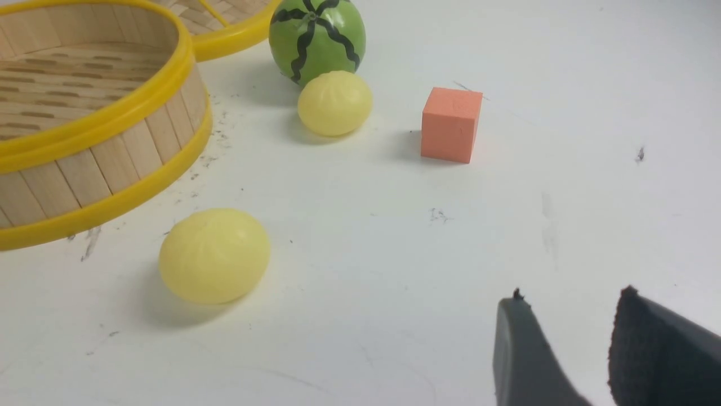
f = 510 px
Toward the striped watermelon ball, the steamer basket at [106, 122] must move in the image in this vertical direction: up.
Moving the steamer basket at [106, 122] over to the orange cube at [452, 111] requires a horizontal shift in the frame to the right.
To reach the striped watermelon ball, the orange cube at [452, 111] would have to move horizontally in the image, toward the left.
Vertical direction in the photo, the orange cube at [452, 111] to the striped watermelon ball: up.
